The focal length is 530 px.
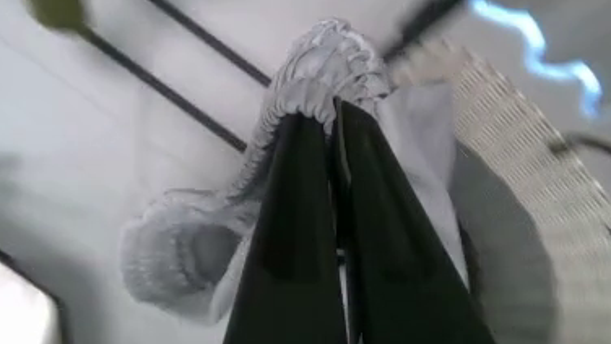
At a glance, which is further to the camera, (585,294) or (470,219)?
(470,219)

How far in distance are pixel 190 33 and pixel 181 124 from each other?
18.8cm

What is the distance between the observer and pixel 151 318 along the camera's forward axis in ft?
2.843

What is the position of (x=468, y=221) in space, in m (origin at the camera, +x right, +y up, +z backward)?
(0.270, -0.081, -0.894)

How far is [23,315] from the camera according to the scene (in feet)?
1.914

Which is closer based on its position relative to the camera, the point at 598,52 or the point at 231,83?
the point at 231,83

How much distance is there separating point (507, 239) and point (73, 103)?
0.751 metres

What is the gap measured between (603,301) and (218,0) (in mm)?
829

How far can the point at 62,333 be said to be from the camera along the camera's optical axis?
60.3cm

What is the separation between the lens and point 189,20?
100.3 centimetres

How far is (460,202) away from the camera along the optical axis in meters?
0.876

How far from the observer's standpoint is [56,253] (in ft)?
2.723

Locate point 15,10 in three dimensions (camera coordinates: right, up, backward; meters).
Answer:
(-0.515, 0.287, -0.888)

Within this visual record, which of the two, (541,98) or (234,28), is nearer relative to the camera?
(234,28)

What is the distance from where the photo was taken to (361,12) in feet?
3.811

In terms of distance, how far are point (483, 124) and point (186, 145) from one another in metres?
0.509

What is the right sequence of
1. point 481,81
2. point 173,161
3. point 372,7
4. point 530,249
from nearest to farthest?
1. point 481,81
2. point 530,249
3. point 173,161
4. point 372,7

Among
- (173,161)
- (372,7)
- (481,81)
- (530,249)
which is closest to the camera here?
(481,81)

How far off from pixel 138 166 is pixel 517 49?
0.962 metres

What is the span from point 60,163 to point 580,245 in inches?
31.29

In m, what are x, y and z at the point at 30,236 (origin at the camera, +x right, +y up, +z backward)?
(-0.437, -0.102, -0.821)

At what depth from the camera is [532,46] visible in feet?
4.352

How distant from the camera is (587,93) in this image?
136.4 centimetres
